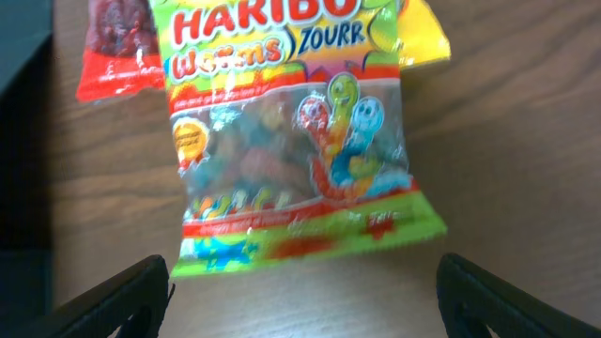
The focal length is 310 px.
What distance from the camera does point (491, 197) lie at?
0.169 metres

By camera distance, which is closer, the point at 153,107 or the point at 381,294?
the point at 381,294

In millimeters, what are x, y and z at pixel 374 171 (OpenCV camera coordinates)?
(40, 2, 159)

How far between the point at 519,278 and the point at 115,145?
0.843ft

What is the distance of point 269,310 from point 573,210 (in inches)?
6.86

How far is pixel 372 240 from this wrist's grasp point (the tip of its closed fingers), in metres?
0.065

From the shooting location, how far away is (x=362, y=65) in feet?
0.533

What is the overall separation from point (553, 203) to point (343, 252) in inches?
4.74

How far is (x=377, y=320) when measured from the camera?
0.164m

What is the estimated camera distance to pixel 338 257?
17.3cm

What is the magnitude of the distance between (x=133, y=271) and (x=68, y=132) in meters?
0.186

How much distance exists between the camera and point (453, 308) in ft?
0.275

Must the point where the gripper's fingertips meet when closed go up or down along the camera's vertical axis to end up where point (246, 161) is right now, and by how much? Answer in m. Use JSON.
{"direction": "up", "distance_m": 0.038}

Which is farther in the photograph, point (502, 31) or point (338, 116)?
point (502, 31)

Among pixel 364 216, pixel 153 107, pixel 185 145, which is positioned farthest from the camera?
pixel 153 107

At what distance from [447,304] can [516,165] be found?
123 millimetres

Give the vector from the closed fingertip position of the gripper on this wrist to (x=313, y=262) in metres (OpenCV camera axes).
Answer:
(0.009, 0.019, 0.079)

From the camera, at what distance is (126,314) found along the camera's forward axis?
0.076 meters

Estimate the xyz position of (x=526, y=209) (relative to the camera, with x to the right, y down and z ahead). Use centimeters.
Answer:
(12.6, 2.3, 16.6)

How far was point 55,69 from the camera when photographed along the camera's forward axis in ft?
0.747

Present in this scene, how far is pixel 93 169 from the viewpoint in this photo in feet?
0.674

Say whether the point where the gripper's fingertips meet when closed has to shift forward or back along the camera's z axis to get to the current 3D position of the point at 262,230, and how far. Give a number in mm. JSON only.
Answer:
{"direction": "forward", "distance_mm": 65}

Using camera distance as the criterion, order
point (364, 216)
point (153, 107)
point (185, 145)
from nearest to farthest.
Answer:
point (364, 216) < point (185, 145) < point (153, 107)

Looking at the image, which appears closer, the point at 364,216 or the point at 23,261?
the point at 364,216

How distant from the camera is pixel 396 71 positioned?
16.4 cm

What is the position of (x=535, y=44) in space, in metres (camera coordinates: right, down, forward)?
(0.146, -0.075, 0.184)

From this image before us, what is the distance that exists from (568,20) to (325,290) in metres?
0.220
